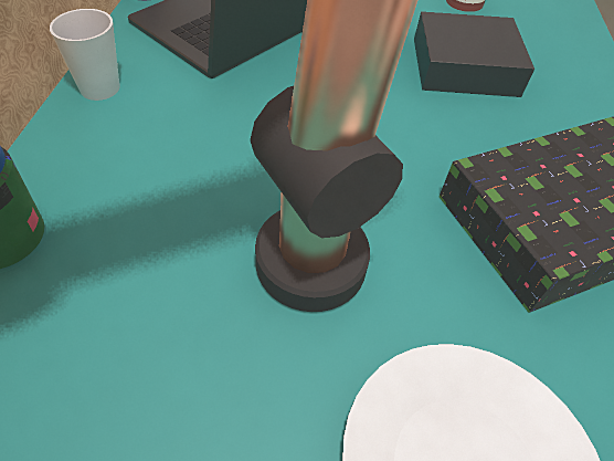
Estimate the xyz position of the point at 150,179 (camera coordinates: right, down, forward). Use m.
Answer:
(-0.185, -0.061, 0.594)

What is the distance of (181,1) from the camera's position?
0.82 meters

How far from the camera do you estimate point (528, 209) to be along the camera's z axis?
0.52m

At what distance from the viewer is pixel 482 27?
2.481ft

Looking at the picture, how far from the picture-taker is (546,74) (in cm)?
77.5

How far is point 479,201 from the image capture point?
53.8 cm

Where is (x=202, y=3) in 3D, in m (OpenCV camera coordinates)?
(-0.174, -0.378, 0.824)

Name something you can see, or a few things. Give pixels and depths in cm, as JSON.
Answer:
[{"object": "cup", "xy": [90, 53], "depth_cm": 61.1}, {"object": "box", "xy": [577, 210], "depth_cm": 52.7}]

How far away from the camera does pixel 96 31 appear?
2.152ft

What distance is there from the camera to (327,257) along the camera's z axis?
470mm

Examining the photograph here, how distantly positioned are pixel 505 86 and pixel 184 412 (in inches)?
23.43

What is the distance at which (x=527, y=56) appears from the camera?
714 millimetres

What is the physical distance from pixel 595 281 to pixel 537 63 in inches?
16.19
